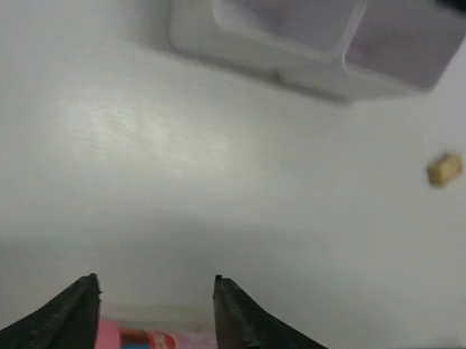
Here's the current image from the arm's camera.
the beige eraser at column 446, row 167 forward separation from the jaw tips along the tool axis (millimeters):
243
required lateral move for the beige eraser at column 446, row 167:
right
